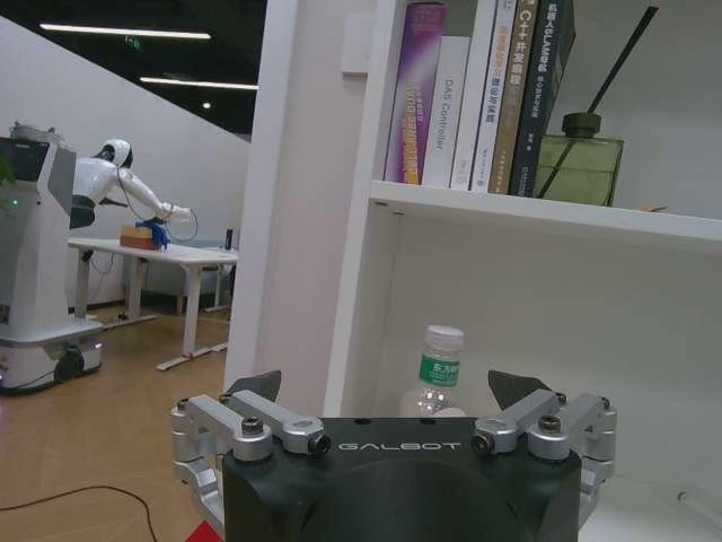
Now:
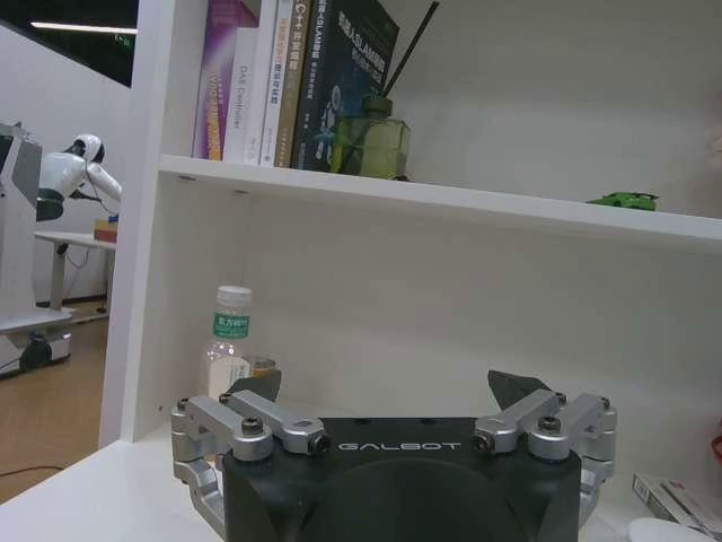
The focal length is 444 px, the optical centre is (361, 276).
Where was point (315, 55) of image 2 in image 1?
[541, 69]
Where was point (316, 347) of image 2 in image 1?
[470, 380]
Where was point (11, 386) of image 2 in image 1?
[48, 399]
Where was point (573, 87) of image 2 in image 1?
out of view
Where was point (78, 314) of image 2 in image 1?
[100, 321]
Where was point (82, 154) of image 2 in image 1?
[112, 159]
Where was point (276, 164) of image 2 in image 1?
[492, 190]
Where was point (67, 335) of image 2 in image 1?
[98, 345]
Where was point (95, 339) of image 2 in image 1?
[117, 347]
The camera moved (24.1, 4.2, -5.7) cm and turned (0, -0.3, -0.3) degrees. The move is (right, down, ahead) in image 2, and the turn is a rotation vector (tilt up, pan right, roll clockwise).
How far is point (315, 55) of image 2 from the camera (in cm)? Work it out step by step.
In image 1: (541, 69)
Lens distortion: small
Without the rotation = (541, 69) rotated by (0, 0.3, 0.3) degrees = (545, 70)
Shift in x = 545 − 315 = 230 px
Pixels from centre = 545 − 361 = 184 px
Depth = (focal length × move right − pixels from centre × move ahead) ÷ shift = (444 × 24.1 − 184 × (-5.7)) ÷ 230 = (10700.4 − (-1048.8)) ÷ 230 = 11749.2 ÷ 230 = 51.1 cm
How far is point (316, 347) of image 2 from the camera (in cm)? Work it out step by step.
In image 1: (470, 380)
Lens distortion: small
Without the rotation = (470, 380) rotated by (0, 0.3, 0.3) degrees = (472, 381)
Shift in x = 472 − 316 = 156 px
Pixels from centre = 472 − 361 = 111 px
Depth = (focal length × move right − pixels from centre × move ahead) ÷ shift = (444 × 24.1 − 111 × (-5.7)) ÷ 156 = (10700.4 − (-632.7)) ÷ 156 = 11333.1 ÷ 156 = 72.6 cm
